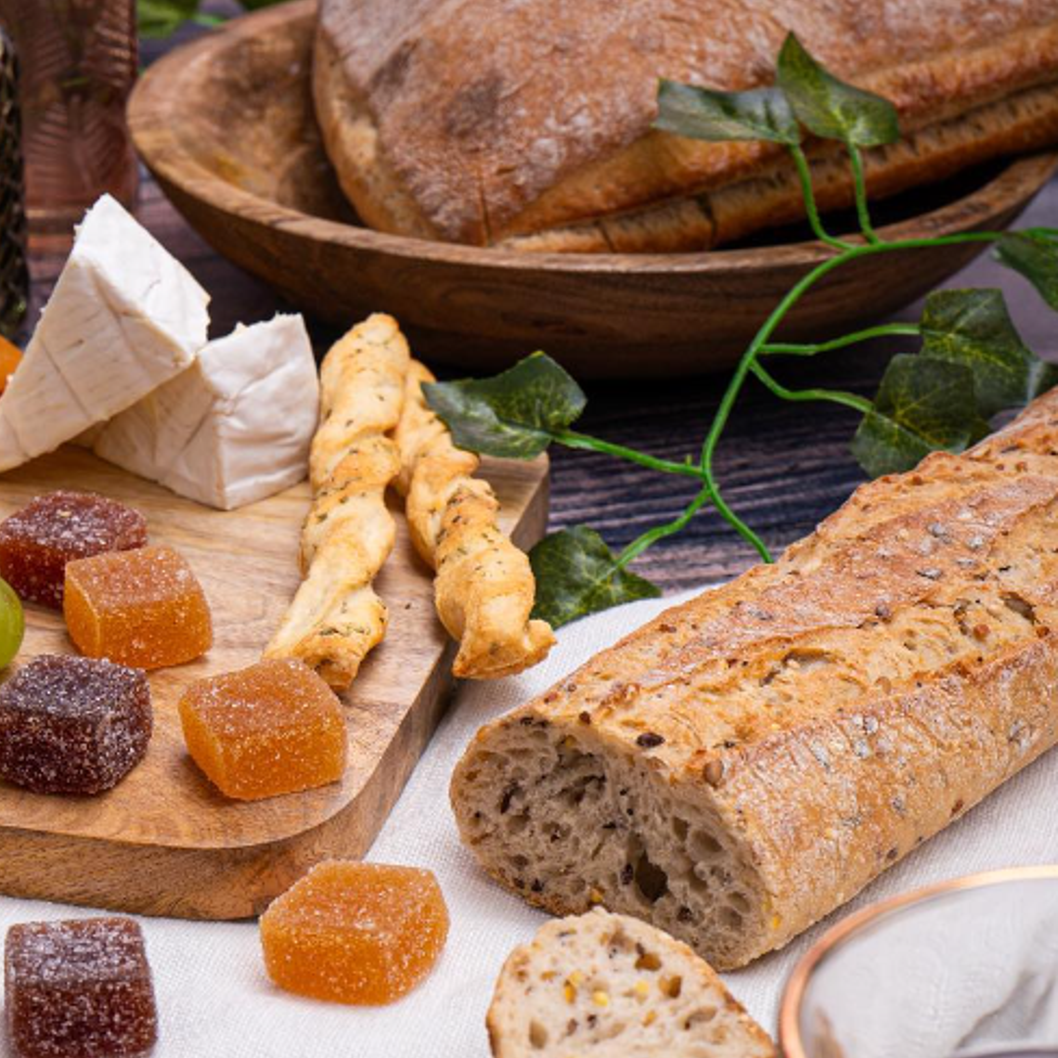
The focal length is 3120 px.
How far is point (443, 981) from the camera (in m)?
0.524
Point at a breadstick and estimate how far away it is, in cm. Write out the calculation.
Position in the image: (347, 506)
Edges: (326, 679), (373, 315)
Size in the image = √((373 - 326)² + (679 - 315)²) = 367 px
Actual size ≈ 7.3 cm
Depth = focal length × actual size / size in the image = 3120 × 7.3 / 367 = 62.1 cm
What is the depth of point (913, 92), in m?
0.699
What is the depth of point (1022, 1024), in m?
0.410
